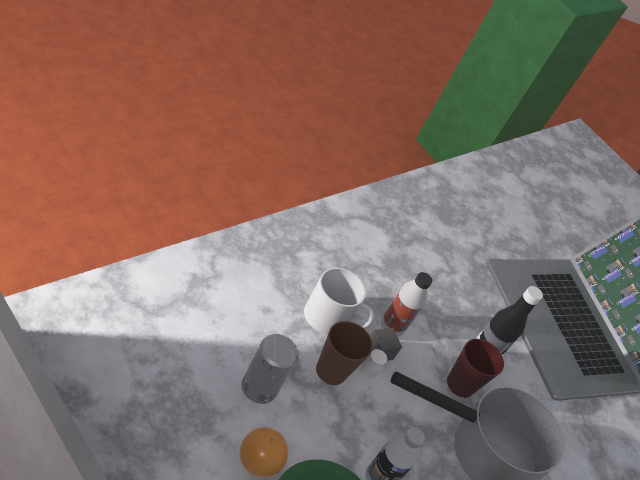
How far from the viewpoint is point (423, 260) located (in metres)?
1.829

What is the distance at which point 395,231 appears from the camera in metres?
1.860

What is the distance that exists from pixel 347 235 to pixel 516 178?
1.898 feet

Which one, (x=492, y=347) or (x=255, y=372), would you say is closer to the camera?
(x=255, y=372)

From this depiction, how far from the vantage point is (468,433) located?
1490 mm

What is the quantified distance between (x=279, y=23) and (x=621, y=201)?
1845 mm

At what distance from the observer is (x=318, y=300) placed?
1.564 meters

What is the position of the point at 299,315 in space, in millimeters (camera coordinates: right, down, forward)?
(-39, 143, 1611)

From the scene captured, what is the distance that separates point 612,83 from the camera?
13.973 ft

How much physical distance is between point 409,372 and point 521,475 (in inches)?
11.19

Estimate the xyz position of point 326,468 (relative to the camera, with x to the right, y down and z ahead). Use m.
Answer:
(0.011, 0.376, 1.397)

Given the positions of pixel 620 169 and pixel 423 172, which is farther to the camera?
pixel 620 169

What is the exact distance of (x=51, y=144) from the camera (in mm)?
2689

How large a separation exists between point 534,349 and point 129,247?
1.287 meters

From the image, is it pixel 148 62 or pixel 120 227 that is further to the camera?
pixel 148 62

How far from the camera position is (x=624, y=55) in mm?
4515

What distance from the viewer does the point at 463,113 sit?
10.333 feet

